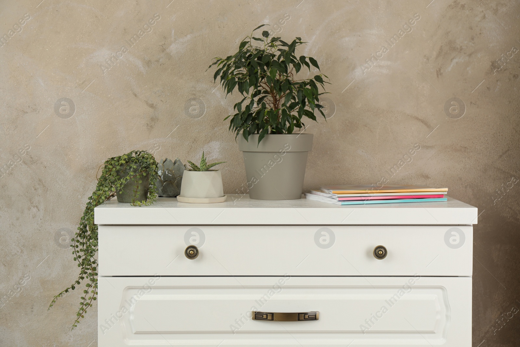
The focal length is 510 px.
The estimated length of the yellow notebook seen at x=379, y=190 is one foot.
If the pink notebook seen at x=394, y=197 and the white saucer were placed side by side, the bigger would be the pink notebook.
